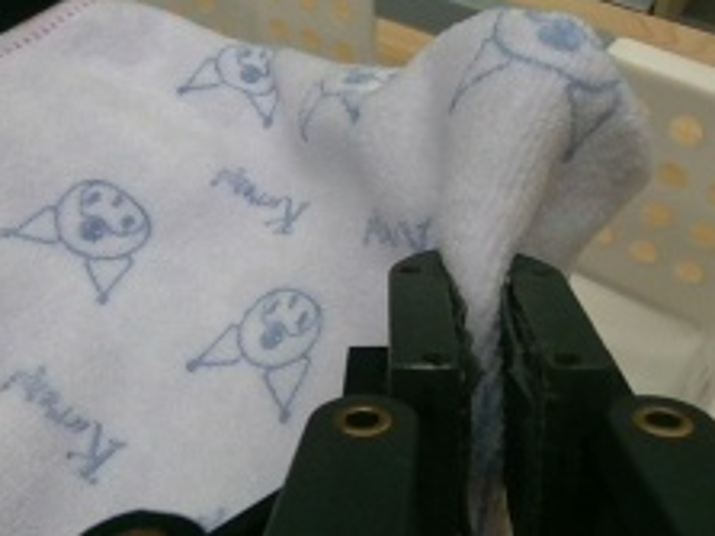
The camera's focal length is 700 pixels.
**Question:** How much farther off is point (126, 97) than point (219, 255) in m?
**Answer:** ~0.028 m

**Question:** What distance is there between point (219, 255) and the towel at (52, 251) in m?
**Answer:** ~0.032 m

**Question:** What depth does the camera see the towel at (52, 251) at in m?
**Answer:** ~0.140 m

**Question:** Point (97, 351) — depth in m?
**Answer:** ~0.127 m

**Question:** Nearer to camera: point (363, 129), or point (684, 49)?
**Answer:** Point (363, 129)

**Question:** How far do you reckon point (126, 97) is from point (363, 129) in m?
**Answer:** ~0.064 m

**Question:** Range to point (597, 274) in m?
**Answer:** ~0.226 m

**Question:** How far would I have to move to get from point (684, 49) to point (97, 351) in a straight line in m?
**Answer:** ~0.303 m

